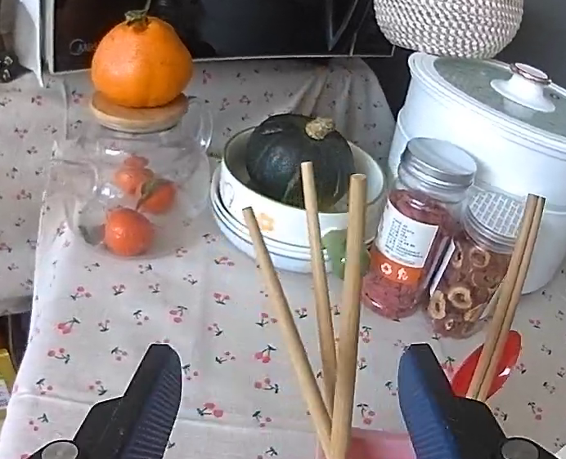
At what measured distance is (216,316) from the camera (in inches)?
15.61

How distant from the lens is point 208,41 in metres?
0.519

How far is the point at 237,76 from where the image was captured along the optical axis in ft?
1.984

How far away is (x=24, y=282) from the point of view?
547 millimetres

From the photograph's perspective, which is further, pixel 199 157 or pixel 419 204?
pixel 199 157

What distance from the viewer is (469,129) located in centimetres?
38.6

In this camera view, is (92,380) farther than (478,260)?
No

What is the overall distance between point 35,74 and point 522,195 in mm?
514

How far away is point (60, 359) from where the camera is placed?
32.9 cm

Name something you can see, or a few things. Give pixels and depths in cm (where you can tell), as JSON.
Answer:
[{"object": "dark squash", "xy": [290, 163]}, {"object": "white pot", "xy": [505, 135], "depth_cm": 36.7}, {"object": "red spoon", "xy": [488, 372], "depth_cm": 20.7}, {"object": "cherry-print tablecloth", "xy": [161, 331], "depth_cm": 37.2}]

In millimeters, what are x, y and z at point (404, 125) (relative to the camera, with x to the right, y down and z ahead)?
(117, -100, 468)

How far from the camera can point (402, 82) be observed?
747 millimetres

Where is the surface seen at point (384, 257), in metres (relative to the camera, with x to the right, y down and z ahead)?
(0.083, 0.023, 0.403)

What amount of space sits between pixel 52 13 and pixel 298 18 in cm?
28.8

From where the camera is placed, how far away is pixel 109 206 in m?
0.416

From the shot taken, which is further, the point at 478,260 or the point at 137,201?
the point at 137,201

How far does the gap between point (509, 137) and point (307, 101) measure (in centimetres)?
35.8

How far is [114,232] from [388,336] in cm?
25.0
